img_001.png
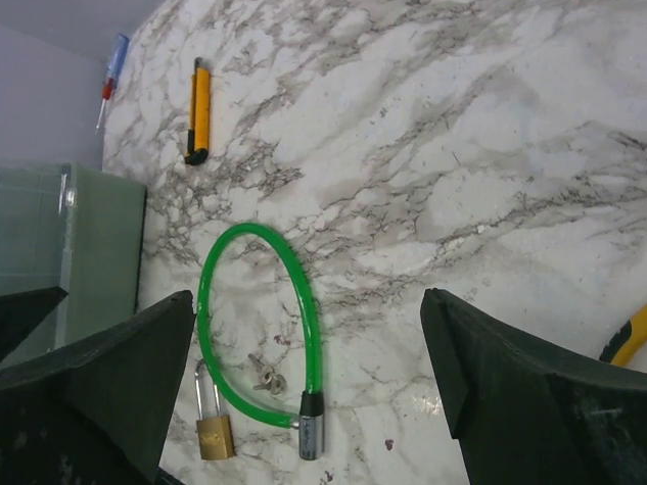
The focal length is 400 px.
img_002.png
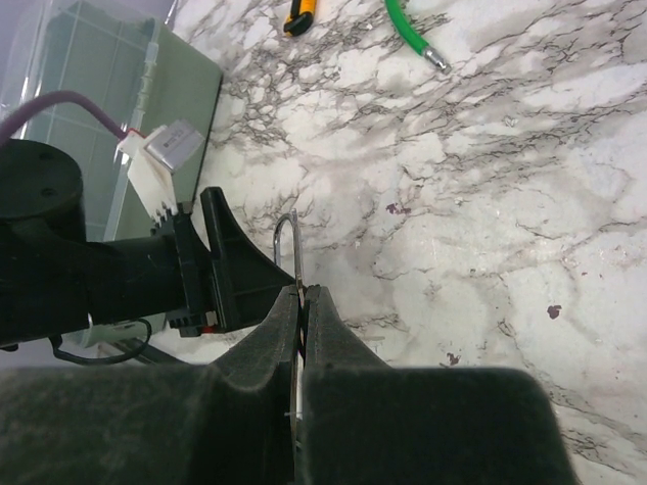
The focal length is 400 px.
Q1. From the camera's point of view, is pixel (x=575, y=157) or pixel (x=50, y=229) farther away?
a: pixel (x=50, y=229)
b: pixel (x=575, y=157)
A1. b

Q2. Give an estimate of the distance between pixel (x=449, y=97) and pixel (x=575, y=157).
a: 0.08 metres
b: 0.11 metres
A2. b

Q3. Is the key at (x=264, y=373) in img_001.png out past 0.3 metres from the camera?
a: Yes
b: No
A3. a

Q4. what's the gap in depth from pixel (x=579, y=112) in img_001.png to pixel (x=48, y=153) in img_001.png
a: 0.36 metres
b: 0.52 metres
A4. b

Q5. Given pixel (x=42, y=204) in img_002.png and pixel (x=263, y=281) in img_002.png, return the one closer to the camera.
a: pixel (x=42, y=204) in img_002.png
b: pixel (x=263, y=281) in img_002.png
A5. a

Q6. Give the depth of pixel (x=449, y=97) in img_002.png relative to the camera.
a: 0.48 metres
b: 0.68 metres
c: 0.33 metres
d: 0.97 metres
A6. c

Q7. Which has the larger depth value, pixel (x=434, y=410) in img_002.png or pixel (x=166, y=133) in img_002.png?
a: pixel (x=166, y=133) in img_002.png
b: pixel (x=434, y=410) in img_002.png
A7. a

